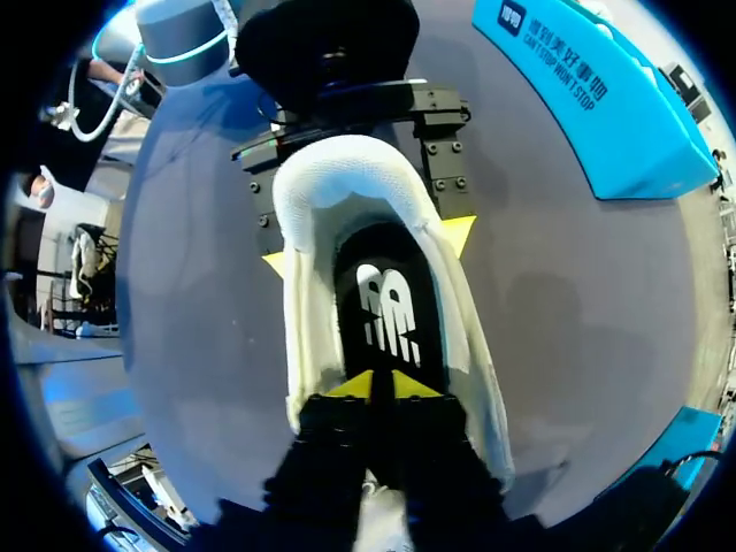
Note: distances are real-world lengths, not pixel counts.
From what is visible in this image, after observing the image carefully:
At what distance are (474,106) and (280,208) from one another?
22.8 centimetres

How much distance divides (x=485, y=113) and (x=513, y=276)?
164 millimetres

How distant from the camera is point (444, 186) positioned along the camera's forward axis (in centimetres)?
11.6

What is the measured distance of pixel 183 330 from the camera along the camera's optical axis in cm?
17.8

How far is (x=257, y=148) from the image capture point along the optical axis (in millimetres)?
104

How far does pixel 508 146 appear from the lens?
177 millimetres

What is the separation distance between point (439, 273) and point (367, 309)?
47 mm

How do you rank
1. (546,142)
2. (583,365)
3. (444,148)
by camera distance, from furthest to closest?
(546,142) > (583,365) > (444,148)

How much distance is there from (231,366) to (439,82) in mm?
347

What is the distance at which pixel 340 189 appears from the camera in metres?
0.069

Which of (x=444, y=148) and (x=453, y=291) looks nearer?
(x=453, y=291)

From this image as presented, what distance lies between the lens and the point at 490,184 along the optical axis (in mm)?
174

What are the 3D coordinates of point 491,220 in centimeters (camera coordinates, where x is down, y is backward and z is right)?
(-4.9, -17.2, 8.4)

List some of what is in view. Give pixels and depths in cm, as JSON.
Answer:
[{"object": "black insole", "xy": [389, 300], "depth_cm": 12.1}]

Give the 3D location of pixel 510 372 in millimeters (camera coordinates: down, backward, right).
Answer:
(69, -160, 97)

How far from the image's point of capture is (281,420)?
16.6 centimetres

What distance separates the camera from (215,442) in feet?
0.544

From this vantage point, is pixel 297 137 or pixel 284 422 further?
pixel 284 422
